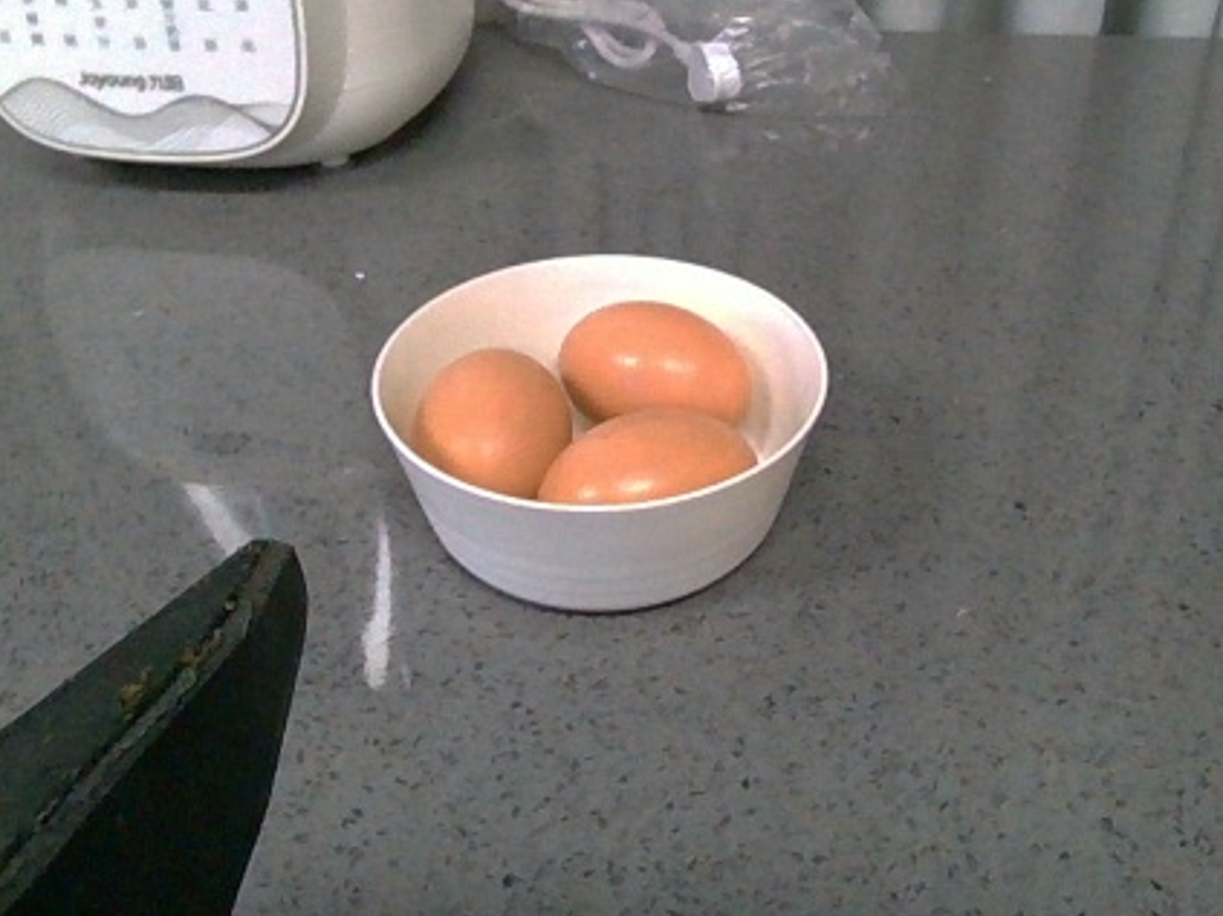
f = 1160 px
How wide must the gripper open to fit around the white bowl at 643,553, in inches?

About 4.3in across.

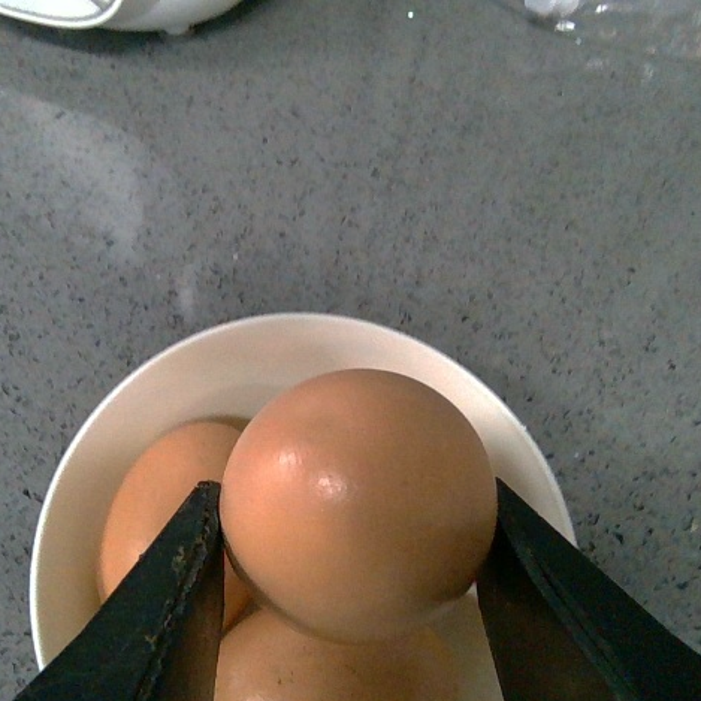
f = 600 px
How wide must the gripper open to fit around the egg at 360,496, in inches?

About 1.6in across.

